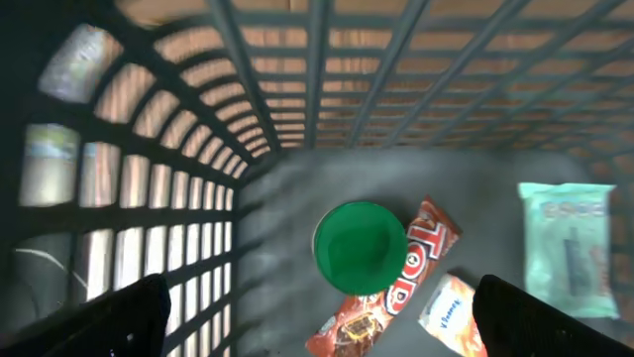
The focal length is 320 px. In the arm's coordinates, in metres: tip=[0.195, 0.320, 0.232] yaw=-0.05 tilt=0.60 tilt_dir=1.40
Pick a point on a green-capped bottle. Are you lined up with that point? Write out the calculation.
Green-capped bottle: at (361, 246)
Going straight down, the gripper lands at: (299, 244)
Error right in the picture: about 0.040 m
Error up in the picture: about 0.005 m
Picture right, in the arm's axes = (cos(yaw), sin(yaw)) = (cos(-0.05), sin(-0.05)) = (0.999, -0.050)
Picture up, in the arm's axes = (-sin(yaw), cos(yaw)) = (0.050, 0.999)
Move = error right * picture right + error up * picture up = 0.040 * (0.999, -0.050) + 0.005 * (0.050, 0.999) = (0.040, 0.003) m
New position = tip + move = (0.195, 0.320) + (0.040, 0.003) = (0.235, 0.323) m
Distance to move = sqrt(0.040^2 + 0.003^2) = 0.040 m
Lined up (within 0.02 m)? 0.040 >= 0.02, so no
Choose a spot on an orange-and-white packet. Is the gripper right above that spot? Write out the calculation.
Orange-and-white packet: at (451, 312)
Going straight down, the gripper lands at: (299, 244)
Error right in the picture: about 0.129 m
Error up in the picture: about -0.055 m
Picture right, in the arm's axes = (cos(yaw), sin(yaw)) = (cos(-0.05), sin(-0.05)) = (0.999, -0.050)
Picture up, in the arm's axes = (-sin(yaw), cos(yaw)) = (0.050, 0.999)
Move = error right * picture right + error up * picture up = 0.129 * (0.999, -0.050) + (-0.055) * (0.050, 0.999) = (0.126, -0.061) m
New position = tip + move = (0.195, 0.320) + (0.126, -0.061) = (0.321, 0.259) m
Distance to move = sqrt(0.126^2 + (-0.061)^2) = 0.140 m
Lined up (within 0.02 m)? 0.140 >= 0.02, so no
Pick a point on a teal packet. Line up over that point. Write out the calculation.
Teal packet: at (565, 247)
Going straight down, the gripper lands at: (299, 244)
Error right in the picture: about 0.238 m
Error up in the picture: about 0.000 m
Picture right, in the arm's axes = (cos(yaw), sin(yaw)) = (cos(-0.05), sin(-0.05)) = (0.999, -0.050)
Picture up, in the arm's axes = (-sin(yaw), cos(yaw)) = (0.050, 0.999)
Move = error right * picture right + error up * picture up = 0.238 * (0.999, -0.050) + 0.000 * (0.050, 0.999) = (0.238, -0.012) m
New position = tip + move = (0.195, 0.320) + (0.238, -0.012) = (0.433, 0.308) m
Distance to move = sqrt(0.238^2 + (-0.012)^2) = 0.238 m
Lined up already (within 0.02 m)? 0.238 >= 0.02, so no
